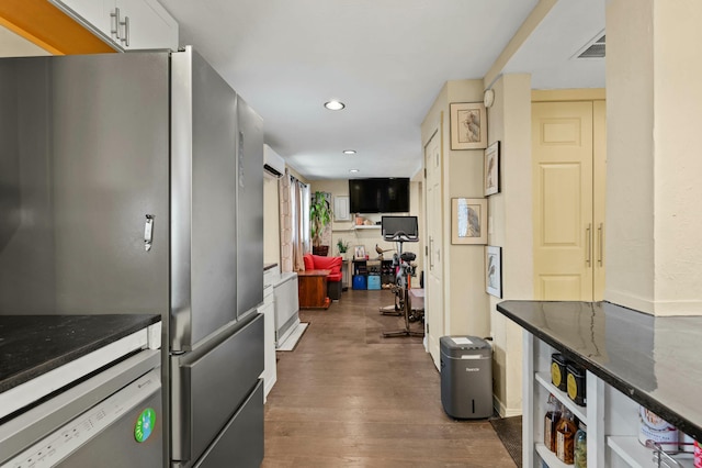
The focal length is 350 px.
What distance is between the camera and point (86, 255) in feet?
3.62

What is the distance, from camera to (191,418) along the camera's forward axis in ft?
3.62

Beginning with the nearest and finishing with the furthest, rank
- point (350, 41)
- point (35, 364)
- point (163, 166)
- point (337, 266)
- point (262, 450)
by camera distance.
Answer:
1. point (35, 364)
2. point (163, 166)
3. point (262, 450)
4. point (350, 41)
5. point (337, 266)

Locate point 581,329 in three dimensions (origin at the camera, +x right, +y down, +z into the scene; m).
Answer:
(0.70, 0.29, 1.06)

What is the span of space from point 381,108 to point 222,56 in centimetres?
152

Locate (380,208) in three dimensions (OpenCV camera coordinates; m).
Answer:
(0.65, -0.57, 7.71)

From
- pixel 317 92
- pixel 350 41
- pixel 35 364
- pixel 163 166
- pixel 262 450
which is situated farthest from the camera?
pixel 317 92

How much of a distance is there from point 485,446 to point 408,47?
2.46m

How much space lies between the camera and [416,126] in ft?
12.8

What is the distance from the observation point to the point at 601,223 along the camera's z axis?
8.49 feet

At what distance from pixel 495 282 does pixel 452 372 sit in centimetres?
69

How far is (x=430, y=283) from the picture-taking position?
360cm

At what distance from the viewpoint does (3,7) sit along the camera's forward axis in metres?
1.15

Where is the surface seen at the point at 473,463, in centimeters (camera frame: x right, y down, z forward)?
(67, 125, 189)

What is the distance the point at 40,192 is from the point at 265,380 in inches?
82.5

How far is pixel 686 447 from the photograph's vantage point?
0.76 m

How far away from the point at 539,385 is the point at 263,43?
7.49 ft

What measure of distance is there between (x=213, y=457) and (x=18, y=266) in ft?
2.99

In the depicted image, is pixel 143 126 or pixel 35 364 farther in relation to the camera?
pixel 143 126

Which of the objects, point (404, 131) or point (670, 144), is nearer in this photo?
point (670, 144)

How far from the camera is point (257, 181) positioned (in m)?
1.73

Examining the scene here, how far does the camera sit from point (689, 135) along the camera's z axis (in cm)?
117

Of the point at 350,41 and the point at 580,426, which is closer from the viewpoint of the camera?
the point at 580,426
